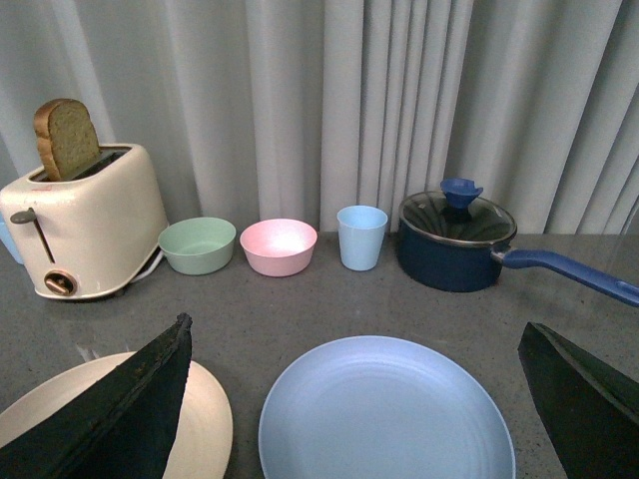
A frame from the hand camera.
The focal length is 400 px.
Would the centre of the photo get closer to the cream-beige plate near (x=201, y=451) if the cream-beige plate near (x=201, y=451) were nudged slightly leftward?
no

Which side of the photo is the cream-beige plate near (x=201, y=451) on, left or right?
left

